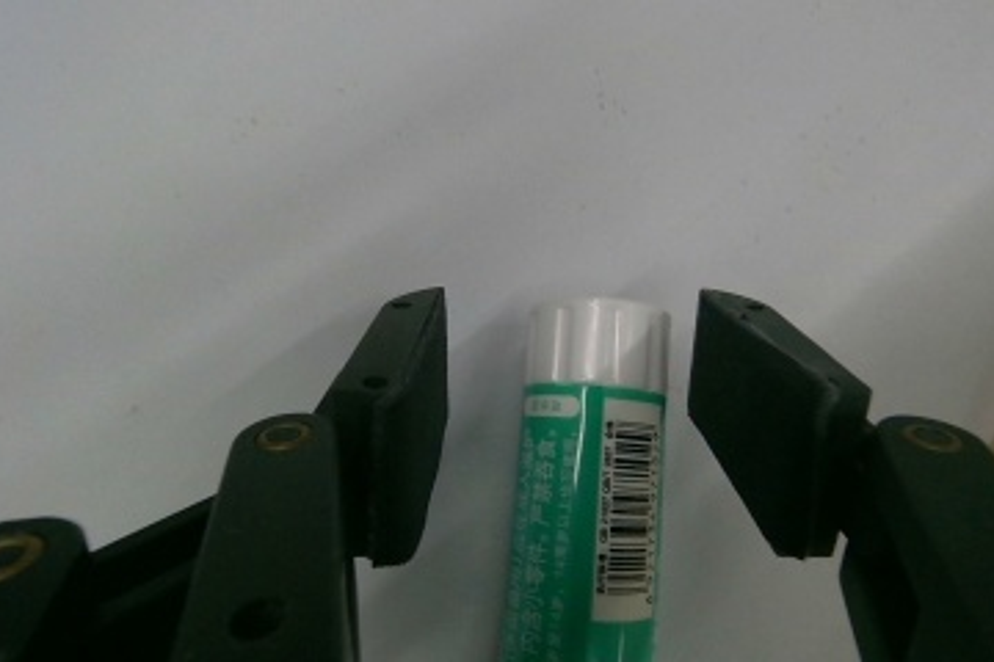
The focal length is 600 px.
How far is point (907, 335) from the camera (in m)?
0.130
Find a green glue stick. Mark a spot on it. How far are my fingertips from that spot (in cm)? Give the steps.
Where the fingertips would meet: at (583, 342), depth ≈ 11.2 cm
Green glue stick: at (589, 467), depth ≈ 9.5 cm
Ahead = object depth - fingertip depth = 9.5 - 11.2 = -1.7 cm
Right of the fingertips ≈ 0.0 cm
Down from the fingertips ≈ 2.0 cm
Straight-line distance = sqrt(ahead^2 + right^2 + down^2) = sqrt((-1.7)^2 + 0.0^2 + 2.0^2) = 2.6 cm
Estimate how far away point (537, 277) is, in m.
0.125
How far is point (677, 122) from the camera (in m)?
0.135
